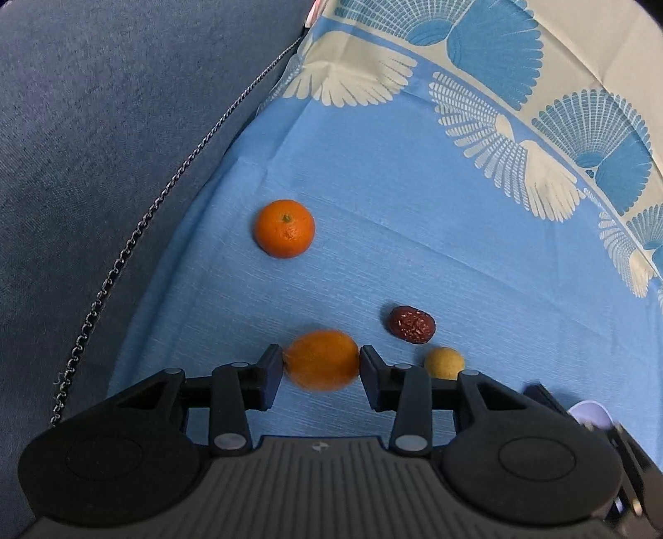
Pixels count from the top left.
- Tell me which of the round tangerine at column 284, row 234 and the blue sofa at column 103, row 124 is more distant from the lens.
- the round tangerine
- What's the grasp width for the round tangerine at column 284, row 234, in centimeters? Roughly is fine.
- 4 centimeters
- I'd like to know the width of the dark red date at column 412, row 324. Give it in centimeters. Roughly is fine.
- 2 centimeters
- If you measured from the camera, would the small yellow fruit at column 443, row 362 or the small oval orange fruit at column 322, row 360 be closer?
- the small oval orange fruit
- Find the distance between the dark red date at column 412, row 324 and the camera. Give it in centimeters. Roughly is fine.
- 19 centimeters
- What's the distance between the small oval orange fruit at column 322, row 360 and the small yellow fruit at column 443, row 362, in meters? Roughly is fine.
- 0.09 meters
